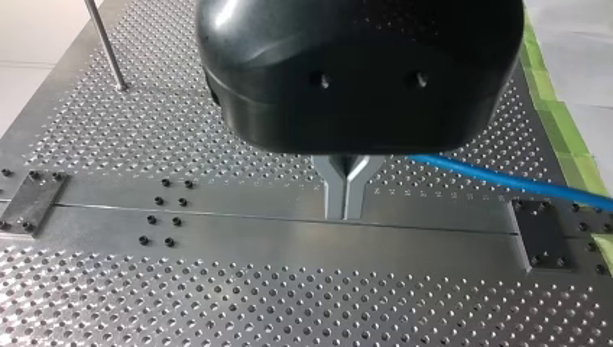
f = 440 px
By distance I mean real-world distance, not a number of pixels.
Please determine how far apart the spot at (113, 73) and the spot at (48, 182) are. 20.5 cm
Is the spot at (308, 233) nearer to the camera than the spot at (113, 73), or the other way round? The spot at (308, 233)
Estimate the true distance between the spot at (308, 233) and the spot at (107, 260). 23.1 cm
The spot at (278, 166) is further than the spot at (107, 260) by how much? 10.1 cm
